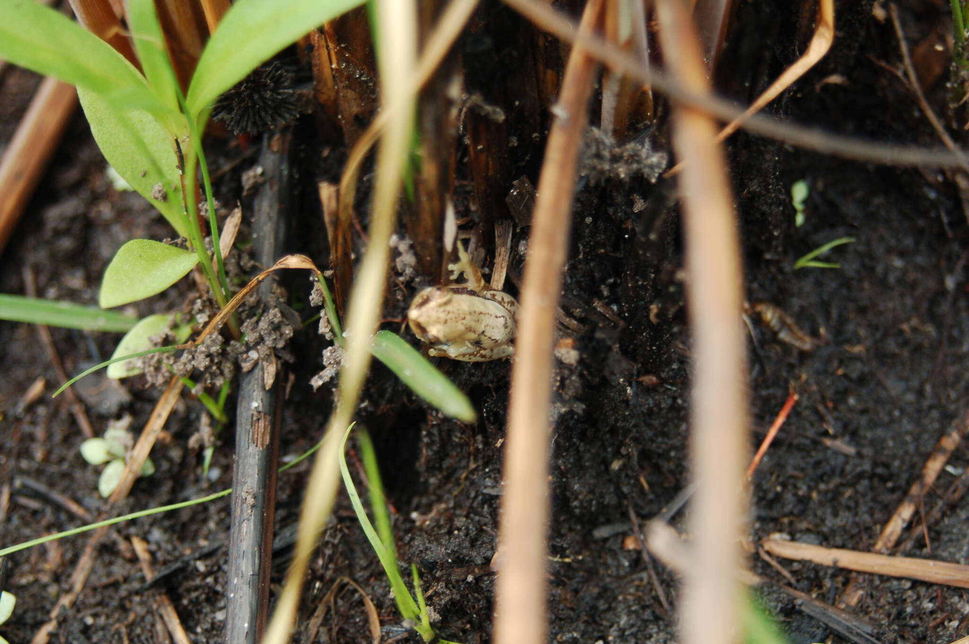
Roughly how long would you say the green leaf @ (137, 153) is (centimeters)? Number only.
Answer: 3.6
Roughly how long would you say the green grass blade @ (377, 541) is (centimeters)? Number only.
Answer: 3.6
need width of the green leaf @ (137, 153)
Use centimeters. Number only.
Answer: 1.7
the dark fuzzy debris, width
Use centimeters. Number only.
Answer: 1.2
